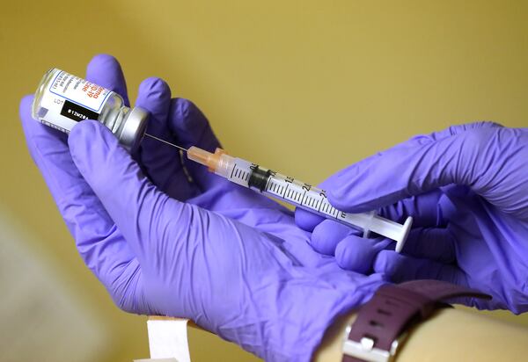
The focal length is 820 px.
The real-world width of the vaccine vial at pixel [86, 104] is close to 0.020 metres.
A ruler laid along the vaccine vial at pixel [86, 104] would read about 0.041 metres.
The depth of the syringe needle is 0.322 metres.
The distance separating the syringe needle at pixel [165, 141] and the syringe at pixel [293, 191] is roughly 0.054 metres.
